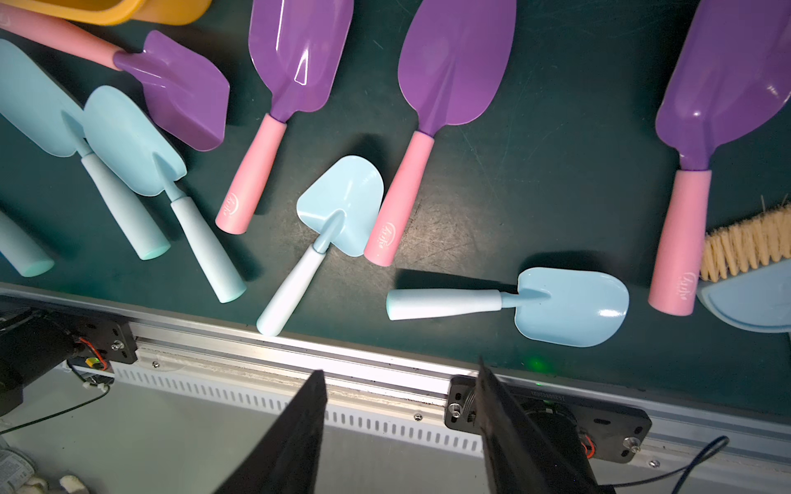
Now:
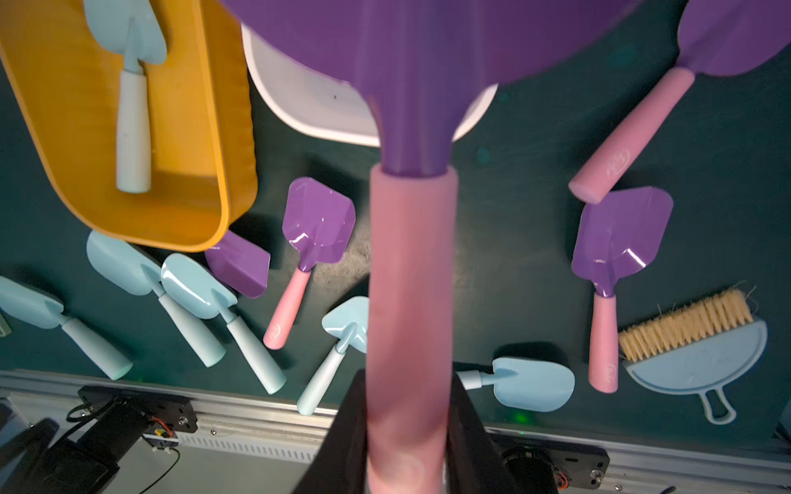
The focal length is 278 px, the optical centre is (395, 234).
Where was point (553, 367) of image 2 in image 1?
[602, 282]
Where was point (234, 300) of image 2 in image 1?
[182, 170]
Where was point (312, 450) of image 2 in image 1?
[275, 396]
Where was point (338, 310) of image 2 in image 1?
[321, 184]
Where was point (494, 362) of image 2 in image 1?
[521, 277]
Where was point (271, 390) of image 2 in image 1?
[224, 298]
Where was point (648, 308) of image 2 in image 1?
[745, 204]
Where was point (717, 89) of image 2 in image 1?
out of view
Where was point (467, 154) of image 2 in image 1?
out of view
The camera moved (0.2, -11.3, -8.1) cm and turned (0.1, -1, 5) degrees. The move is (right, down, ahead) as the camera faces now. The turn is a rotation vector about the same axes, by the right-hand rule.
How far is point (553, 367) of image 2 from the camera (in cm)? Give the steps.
Match in image 1: (602, 282)
Lens distortion: small, but non-square pixels can throw off triangulation
Depth by eye ≈ 30.3 cm
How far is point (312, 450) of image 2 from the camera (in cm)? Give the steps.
Match in image 1: (275, 396)
Lens distortion: small, but non-square pixels can throw off triangulation
Depth by eye ≈ 44.0 cm
